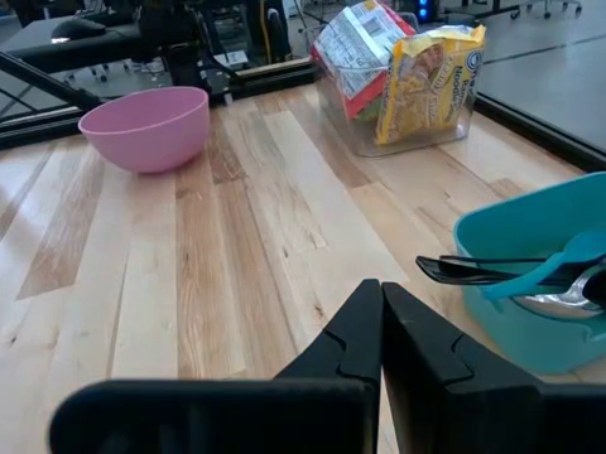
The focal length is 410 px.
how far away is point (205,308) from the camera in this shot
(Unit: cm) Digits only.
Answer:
32.2
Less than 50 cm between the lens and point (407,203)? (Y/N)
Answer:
Y.
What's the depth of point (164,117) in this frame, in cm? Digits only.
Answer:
57.7
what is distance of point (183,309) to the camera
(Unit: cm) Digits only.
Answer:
32.6
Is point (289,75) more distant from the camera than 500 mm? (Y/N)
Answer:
Y.
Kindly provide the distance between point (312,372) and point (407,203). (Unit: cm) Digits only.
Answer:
34.8
